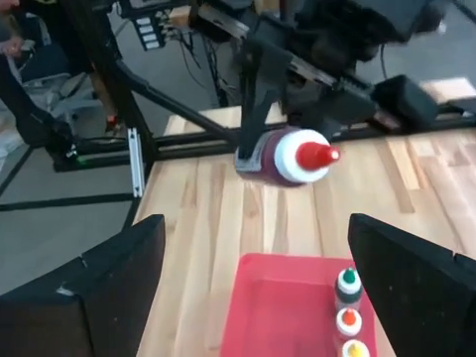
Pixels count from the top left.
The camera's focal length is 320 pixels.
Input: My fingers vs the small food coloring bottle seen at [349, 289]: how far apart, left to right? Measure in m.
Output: About 0.131 metres right.
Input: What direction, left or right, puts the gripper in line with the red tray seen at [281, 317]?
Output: My answer: right.
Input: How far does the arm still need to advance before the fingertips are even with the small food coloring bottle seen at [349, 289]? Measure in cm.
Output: Roughly 22.6 centimetres.
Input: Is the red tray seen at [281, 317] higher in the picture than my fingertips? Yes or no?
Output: No.
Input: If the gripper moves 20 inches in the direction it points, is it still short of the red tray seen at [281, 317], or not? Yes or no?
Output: No
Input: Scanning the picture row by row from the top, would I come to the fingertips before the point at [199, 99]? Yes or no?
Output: No.
